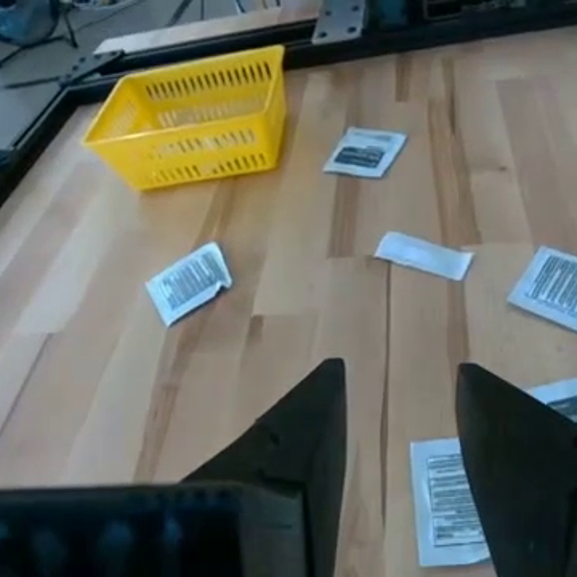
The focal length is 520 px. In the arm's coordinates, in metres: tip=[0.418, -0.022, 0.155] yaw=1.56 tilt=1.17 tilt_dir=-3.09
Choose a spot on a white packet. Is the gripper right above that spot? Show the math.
White packet: at (572, 290)
Spot straight below the gripper: below the picture
Gap right in the picture ~ 0.089 m
Gap up in the picture ~ 0.143 m
Picture right, in the arm's axes = (cos(yaw), sin(yaw)) = (cos(1.56), sin(1.56)) = (0.011, 1.000)
Picture up, in the arm's axes = (-sin(yaw), cos(yaw)) = (-1.000, 0.011)
Move = gap right * picture right + gap up * picture up = 0.089 * (0.011, 1.000) + 0.143 * (-1.000, 0.011) = (-0.142, 0.091) m
Target = tip + move = (0.418, -0.022) + (-0.142, 0.091) = (0.276, 0.069) m
Length of the move = sqrt((-0.142)**2 + 0.091**2) = 0.169 m
Lined up (within 0.02 m)? 0.169 >= 0.02, so no
